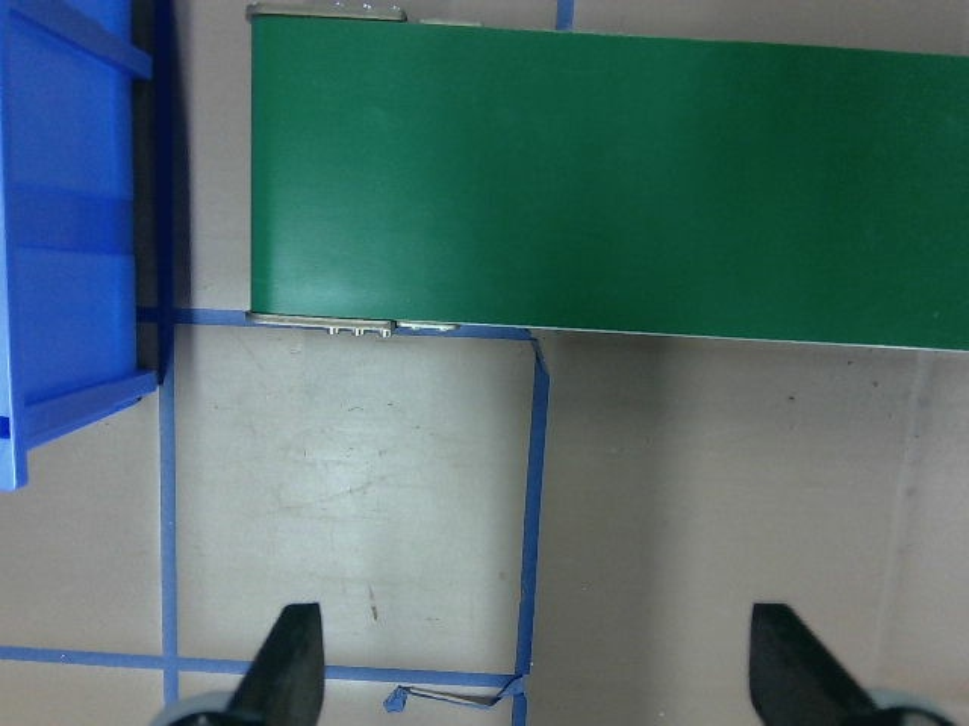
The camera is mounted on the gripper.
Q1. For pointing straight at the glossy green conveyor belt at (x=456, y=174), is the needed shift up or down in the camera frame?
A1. Up.

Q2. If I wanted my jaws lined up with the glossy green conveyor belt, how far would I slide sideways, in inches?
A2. Left by 1.2 inches.

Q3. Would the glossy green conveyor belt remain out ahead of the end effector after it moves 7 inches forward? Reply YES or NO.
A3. YES.

